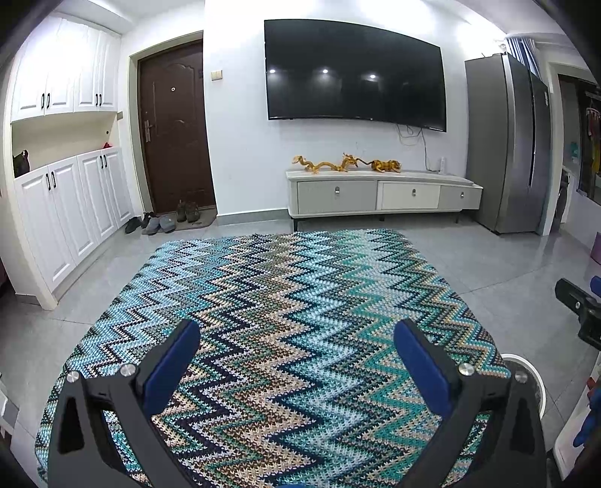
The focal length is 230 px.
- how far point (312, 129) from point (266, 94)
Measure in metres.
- Approx. 0.46m
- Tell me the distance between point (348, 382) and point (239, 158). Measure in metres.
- Approx. 1.76m
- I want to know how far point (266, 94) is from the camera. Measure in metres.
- Approx. 1.42m
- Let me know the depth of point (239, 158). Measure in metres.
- Approx. 1.65m
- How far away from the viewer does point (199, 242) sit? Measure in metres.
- Approx. 0.52m
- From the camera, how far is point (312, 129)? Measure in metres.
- Approx. 1.58m
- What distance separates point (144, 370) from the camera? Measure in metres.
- Approx. 0.06m
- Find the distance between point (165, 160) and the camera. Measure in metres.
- Approx. 2.08m
